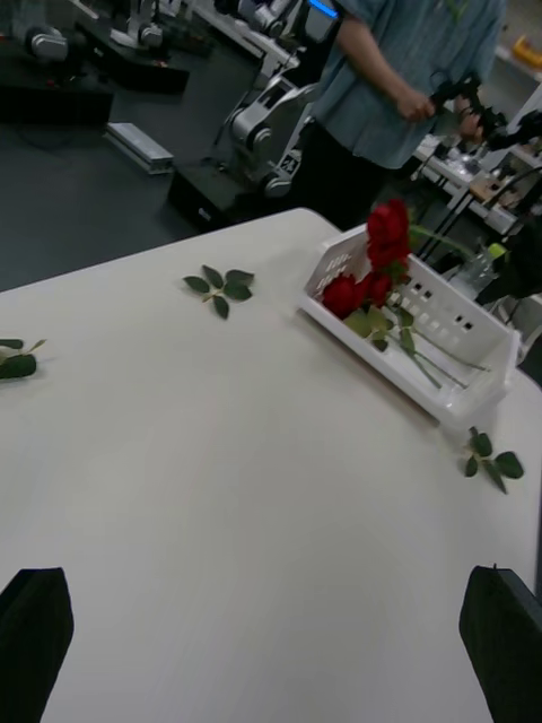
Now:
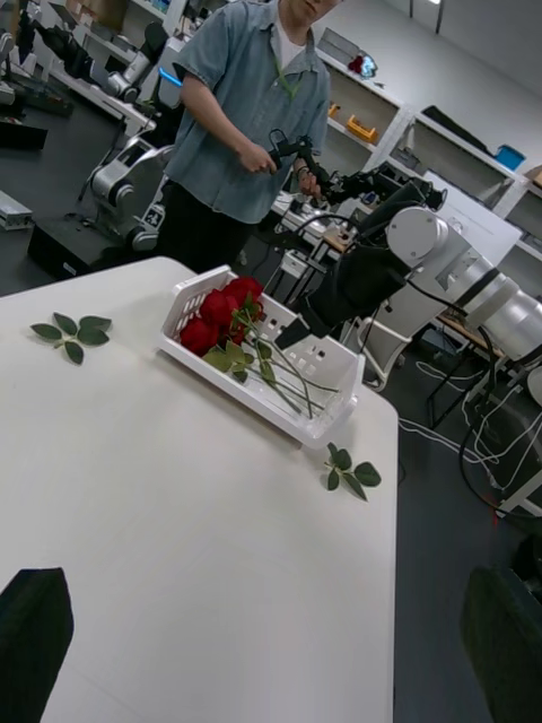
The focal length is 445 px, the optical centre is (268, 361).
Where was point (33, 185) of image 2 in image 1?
[174, 129]
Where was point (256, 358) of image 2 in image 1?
[397, 325]
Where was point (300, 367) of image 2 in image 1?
[442, 338]
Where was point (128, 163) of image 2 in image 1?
[268, 105]
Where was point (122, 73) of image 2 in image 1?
[269, 5]
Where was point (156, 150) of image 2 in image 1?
[297, 90]
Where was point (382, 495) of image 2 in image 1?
[523, 489]
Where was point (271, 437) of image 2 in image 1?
[408, 412]
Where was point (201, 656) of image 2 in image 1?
[332, 628]
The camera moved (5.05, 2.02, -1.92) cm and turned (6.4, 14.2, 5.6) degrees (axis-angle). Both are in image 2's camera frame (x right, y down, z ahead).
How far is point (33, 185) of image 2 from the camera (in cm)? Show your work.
Match in image 1: (174, 129)
Lens distortion: small
Without the rotation = (174, 129) rotated by (-6.4, -14.2, -5.6) degrees = (37, 187)
Shift in x = 37 - 33 = 4 px, too small to triangulate
Estimated depth ≈ 300.9 cm
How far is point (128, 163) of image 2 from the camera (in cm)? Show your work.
Match in image 1: (268, 105)
Lens distortion: small
Without the rotation = (268, 105) rotated by (-6.4, -14.2, -5.6) degrees = (136, 166)
Shift in x = 136 - 128 = 8 px, too small to triangulate
Estimated depth ≈ 205.9 cm
